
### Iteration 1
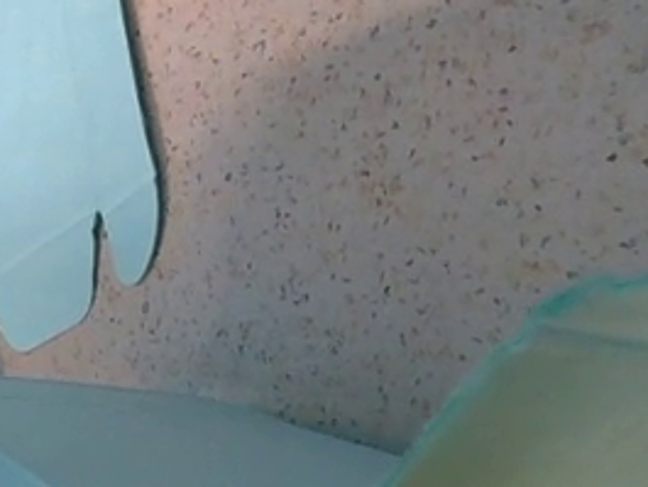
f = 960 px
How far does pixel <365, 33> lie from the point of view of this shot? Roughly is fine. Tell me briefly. Pixel <365, 33> has a depth from the camera of 28 centimetres.
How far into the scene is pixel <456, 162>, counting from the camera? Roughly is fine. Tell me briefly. The distance from the camera to pixel <456, 162> is 26 centimetres.
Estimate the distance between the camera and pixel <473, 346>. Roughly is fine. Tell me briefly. Pixel <473, 346> sits 25 centimetres from the camera.
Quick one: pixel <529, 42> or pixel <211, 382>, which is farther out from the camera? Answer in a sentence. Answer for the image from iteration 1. Between pixel <211, 382> and pixel <529, 42>, the one lying at greater depth is pixel <211, 382>.

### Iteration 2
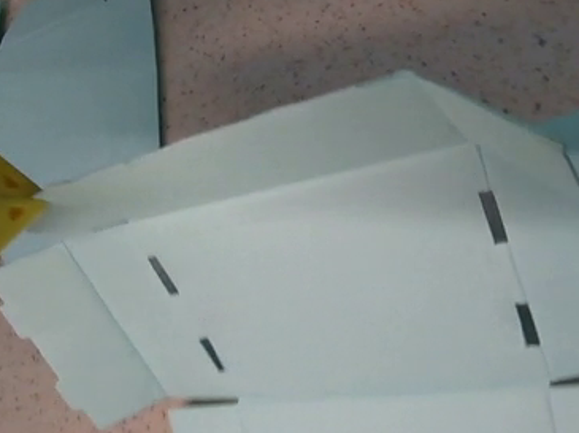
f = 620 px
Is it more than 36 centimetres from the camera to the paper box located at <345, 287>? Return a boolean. false
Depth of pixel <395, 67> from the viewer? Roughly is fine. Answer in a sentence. In this image, the depth of pixel <395, 67> is roughly 31 centimetres.
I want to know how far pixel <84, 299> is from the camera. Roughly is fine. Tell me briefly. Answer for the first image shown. Pixel <84, 299> is at a depth of 37 centimetres.

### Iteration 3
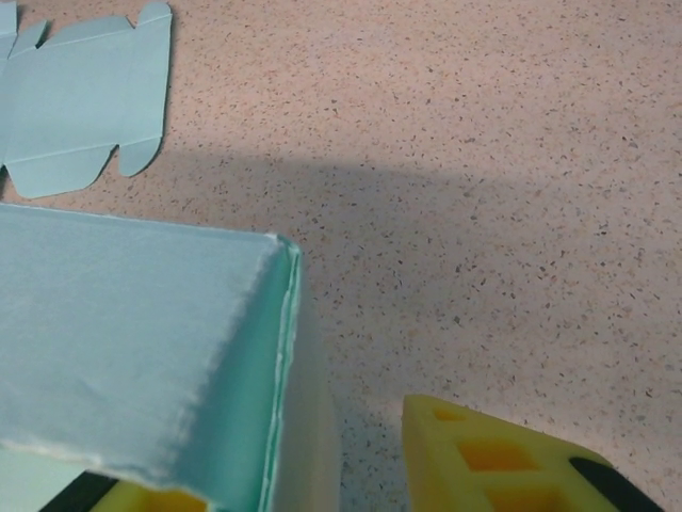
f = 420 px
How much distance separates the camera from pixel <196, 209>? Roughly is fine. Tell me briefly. The photo places pixel <196, 209> at a depth of 30 centimetres.

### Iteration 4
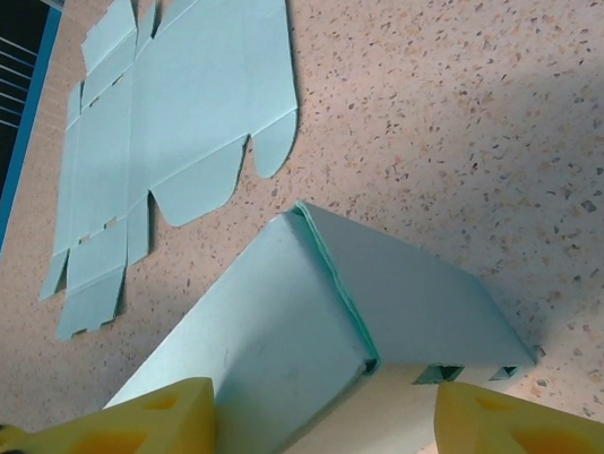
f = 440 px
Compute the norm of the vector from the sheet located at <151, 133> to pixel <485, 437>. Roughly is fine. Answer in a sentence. Taking depth into account, the sheet located at <151, 133> and pixel <485, 437> are 34 centimetres apart.
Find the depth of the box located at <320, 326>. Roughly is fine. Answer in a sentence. In this image, the depth of the box located at <320, 326> is roughly 8 centimetres.
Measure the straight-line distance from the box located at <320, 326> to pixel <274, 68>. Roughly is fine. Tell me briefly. Straight-line distance, the box located at <320, 326> to pixel <274, 68>: 22 centimetres.
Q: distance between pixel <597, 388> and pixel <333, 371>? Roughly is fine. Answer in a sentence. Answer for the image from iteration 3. Measured in 3D, the distance from pixel <597, 388> to pixel <333, 371> is 14 centimetres.
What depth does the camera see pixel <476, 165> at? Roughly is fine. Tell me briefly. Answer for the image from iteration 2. From the lens, pixel <476, 165> is about 19 centimetres away.
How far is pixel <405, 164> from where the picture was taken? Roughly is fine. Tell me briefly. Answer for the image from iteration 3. From the lens, pixel <405, 164> is about 29 centimetres away.
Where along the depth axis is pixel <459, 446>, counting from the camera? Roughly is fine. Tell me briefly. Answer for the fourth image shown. The depth of pixel <459, 446> is 8 centimetres.
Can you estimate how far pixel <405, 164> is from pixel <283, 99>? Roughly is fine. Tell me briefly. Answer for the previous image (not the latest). The distance from pixel <283, 99> to pixel <405, 164> is 12 centimetres.
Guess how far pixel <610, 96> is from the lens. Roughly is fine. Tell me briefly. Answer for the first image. The camera depth at pixel <610, 96> is 23 centimetres.
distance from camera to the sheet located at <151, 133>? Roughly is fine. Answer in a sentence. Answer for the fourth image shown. Measured from the camera, the sheet located at <151, 133> is 36 centimetres away.
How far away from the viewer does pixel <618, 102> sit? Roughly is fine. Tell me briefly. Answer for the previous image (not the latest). From the lens, pixel <618, 102> is about 28 centimetres away.
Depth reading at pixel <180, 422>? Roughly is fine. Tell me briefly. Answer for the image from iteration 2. The camera sees pixel <180, 422> at a depth of 32 centimetres.
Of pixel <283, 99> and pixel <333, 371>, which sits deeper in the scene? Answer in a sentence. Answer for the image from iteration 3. As for pixel <283, 99> and pixel <333, 371>, the farther away is pixel <283, 99>.
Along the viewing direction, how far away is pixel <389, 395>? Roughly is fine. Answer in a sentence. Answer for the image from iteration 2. The estimated depth of pixel <389, 395> from the camera is 26 centimetres.
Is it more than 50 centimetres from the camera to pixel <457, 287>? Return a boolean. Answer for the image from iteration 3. false
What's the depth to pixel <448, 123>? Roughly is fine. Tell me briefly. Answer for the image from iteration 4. By my estimate, pixel <448, 123> is 19 centimetres from the camera.
